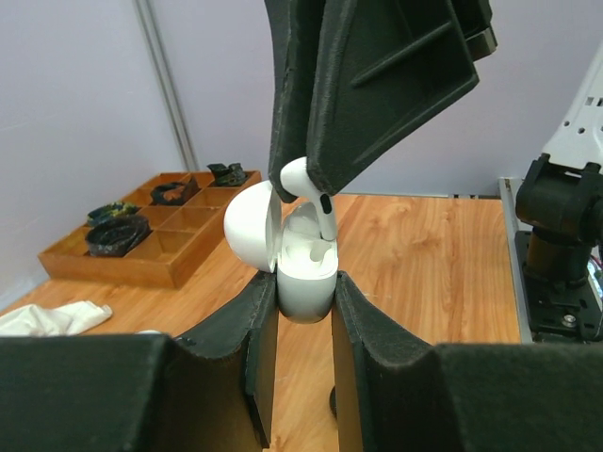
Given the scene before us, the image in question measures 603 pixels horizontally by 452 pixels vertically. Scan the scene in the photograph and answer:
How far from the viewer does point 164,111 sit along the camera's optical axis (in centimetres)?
88.4

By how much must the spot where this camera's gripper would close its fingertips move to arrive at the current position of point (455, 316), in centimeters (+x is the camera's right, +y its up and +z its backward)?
(17.3, -8.3, -27.6)

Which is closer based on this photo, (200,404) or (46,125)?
(200,404)

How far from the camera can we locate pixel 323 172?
106 millimetres

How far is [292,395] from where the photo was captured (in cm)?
36.5

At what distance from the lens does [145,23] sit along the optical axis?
790 millimetres

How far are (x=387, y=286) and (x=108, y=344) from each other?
1.562 ft

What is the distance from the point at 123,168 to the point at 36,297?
319mm

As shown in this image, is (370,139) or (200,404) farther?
(370,139)

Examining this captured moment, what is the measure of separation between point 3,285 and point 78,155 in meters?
0.256

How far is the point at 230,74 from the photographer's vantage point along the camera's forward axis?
31.87 inches

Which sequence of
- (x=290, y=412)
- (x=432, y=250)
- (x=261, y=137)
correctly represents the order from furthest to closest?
1. (x=261, y=137)
2. (x=432, y=250)
3. (x=290, y=412)

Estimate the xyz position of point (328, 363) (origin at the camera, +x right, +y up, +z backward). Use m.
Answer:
(0.022, -0.144, -0.393)

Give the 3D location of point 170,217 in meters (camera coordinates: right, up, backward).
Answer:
(-0.245, 0.022, -0.655)

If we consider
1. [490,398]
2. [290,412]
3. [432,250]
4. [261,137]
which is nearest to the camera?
[490,398]

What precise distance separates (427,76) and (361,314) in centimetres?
9.3

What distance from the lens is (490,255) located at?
0.517m

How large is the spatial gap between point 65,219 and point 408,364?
77.5 cm

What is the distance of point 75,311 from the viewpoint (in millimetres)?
506

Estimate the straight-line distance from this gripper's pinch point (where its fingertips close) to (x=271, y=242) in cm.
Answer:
3.4

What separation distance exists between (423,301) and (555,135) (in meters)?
0.234

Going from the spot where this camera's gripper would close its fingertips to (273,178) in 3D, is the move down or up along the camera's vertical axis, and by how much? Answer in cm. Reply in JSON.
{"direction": "up", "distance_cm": 3.6}

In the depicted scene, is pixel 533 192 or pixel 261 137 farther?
pixel 261 137

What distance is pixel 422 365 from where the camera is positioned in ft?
0.125

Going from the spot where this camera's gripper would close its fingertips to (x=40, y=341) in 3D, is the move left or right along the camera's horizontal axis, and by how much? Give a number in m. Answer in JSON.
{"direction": "left", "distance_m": 0.024}

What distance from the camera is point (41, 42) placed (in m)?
0.604

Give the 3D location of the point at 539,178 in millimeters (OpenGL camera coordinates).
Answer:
(250, 55, -392)
